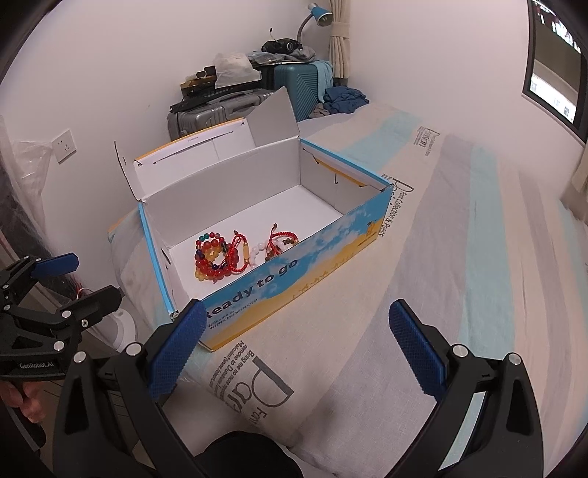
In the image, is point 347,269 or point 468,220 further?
point 468,220

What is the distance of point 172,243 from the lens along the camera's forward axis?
38.2 centimetres

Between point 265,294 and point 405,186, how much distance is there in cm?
50.2

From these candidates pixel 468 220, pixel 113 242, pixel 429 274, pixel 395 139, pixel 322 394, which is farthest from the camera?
pixel 395 139

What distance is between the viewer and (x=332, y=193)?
0.444 meters

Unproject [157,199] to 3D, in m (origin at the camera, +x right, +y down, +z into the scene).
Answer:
(-0.235, -0.067, 0.318)

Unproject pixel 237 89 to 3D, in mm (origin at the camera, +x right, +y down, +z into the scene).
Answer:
(-251, -607, 745)

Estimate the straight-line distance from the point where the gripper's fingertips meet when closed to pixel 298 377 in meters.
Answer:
0.176

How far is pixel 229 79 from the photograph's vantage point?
67.5 cm

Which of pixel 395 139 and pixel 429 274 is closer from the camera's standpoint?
pixel 429 274

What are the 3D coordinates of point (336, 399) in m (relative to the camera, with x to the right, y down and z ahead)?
(0.044, 0.195, 0.224)

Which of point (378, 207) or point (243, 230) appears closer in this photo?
point (378, 207)

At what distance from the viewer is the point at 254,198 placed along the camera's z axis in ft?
1.501

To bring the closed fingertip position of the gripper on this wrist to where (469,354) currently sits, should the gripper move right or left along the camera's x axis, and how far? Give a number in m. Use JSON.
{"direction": "right", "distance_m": 0.060}

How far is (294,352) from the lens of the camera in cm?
26.6

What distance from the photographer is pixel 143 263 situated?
35.8 cm

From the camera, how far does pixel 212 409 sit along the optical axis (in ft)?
2.008

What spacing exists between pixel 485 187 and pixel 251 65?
3.359 feet

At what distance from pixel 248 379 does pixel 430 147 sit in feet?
3.266

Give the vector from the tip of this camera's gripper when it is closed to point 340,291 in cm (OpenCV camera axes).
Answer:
(6.0, 4.1, 20.3)

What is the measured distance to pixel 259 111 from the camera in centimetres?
51.4

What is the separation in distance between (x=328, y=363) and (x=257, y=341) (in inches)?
3.84

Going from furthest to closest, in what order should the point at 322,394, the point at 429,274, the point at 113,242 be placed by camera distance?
the point at 113,242
the point at 429,274
the point at 322,394

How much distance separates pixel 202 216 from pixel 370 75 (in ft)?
3.884

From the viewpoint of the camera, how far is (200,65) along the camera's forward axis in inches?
27.05

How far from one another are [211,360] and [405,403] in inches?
10.47

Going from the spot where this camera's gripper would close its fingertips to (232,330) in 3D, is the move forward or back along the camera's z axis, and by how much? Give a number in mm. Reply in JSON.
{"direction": "forward", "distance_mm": 128}
